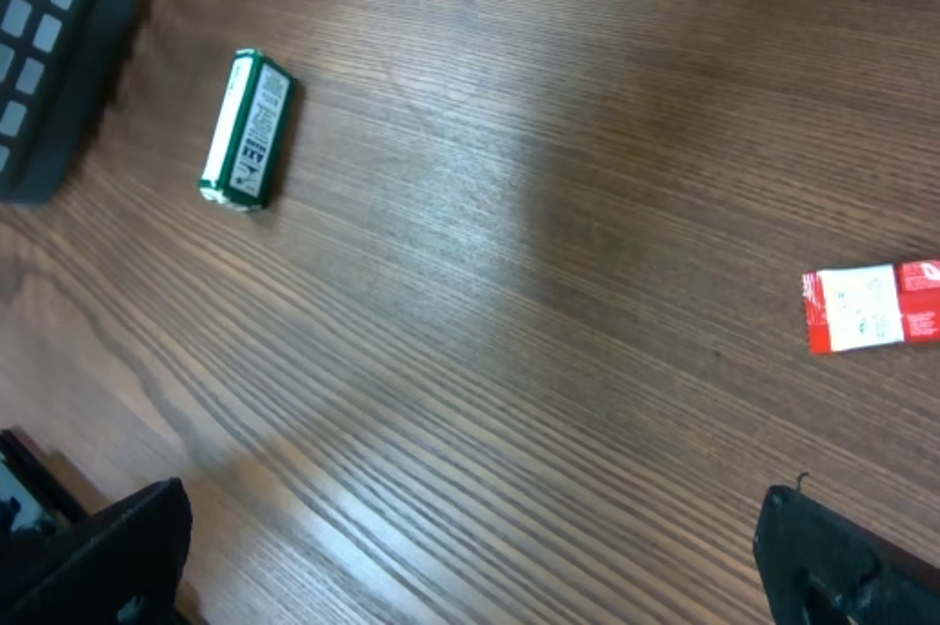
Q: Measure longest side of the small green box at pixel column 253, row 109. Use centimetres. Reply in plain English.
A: It measures roughly 9.9 cm.
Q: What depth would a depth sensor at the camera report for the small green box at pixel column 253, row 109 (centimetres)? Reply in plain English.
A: That's 37.7 cm.
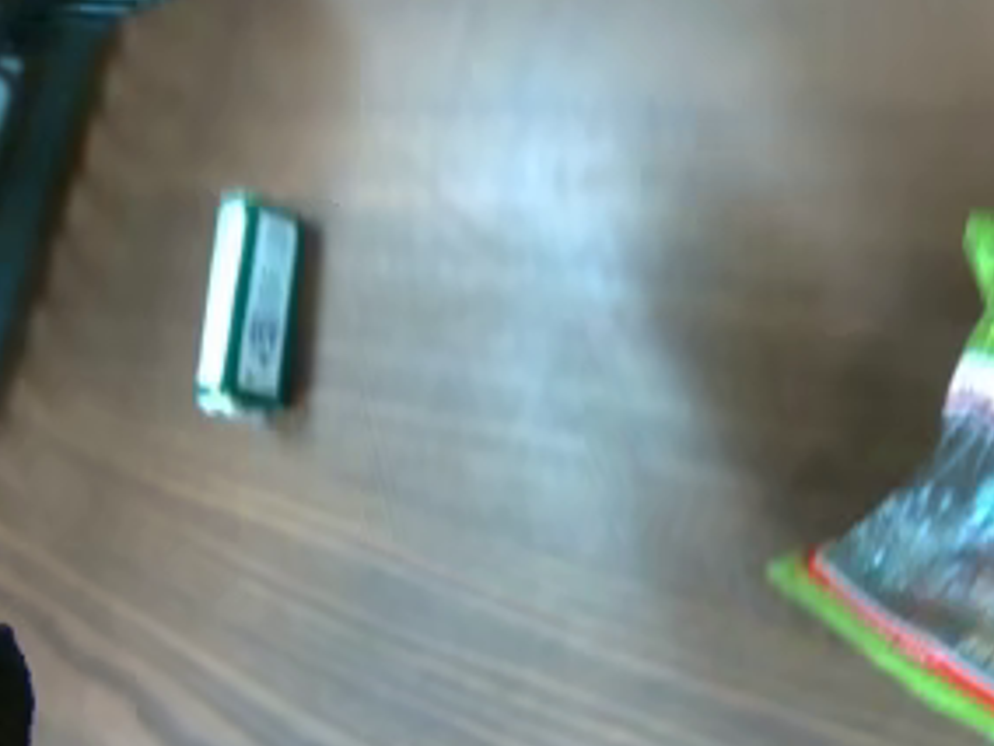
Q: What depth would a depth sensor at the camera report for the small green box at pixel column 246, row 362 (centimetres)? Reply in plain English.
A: That's 50.3 cm.
